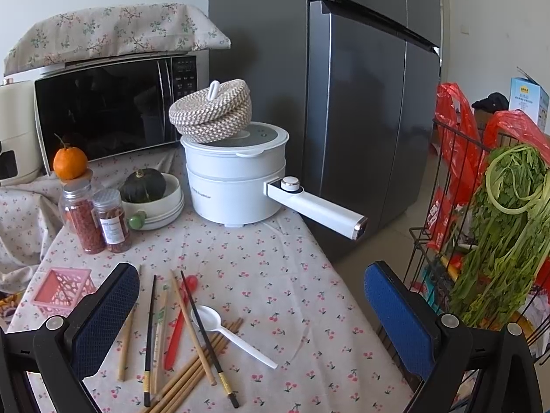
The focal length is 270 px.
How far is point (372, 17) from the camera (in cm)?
58.4
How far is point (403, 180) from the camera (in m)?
1.00
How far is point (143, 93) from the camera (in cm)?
63.3
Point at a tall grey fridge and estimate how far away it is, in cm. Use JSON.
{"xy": [328, 10], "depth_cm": 49.1}
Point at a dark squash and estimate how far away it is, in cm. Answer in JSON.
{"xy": [145, 186], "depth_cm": 54.6}
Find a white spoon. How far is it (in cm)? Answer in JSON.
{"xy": [211, 320], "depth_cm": 35.9}
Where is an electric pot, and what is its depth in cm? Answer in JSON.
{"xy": [240, 184], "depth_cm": 52.2}
